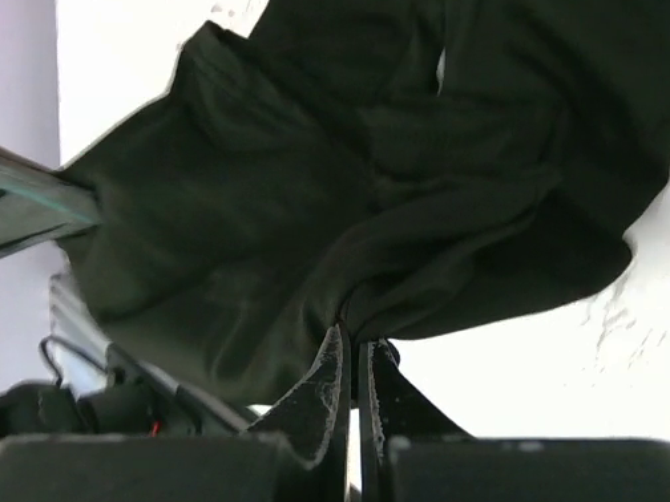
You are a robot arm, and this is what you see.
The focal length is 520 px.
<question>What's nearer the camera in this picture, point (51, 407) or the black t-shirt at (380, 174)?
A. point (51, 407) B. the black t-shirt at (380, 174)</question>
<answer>B</answer>
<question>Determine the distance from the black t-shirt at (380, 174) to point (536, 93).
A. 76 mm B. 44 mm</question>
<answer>A</answer>
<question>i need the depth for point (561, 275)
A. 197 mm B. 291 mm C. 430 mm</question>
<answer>A</answer>
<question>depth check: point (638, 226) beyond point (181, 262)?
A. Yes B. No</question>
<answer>B</answer>
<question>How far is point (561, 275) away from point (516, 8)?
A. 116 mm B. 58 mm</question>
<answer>A</answer>
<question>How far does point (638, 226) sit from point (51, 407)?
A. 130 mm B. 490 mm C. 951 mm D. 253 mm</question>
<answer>B</answer>
